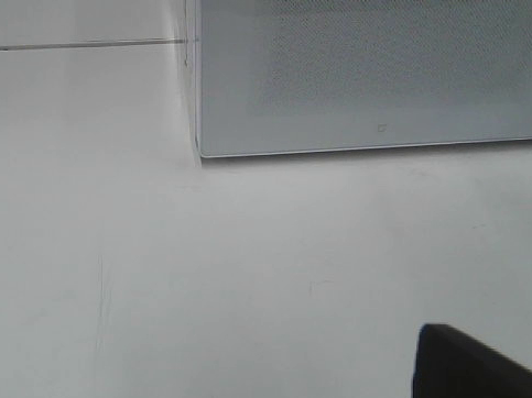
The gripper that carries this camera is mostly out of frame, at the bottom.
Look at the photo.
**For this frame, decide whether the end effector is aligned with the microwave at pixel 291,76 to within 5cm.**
No.

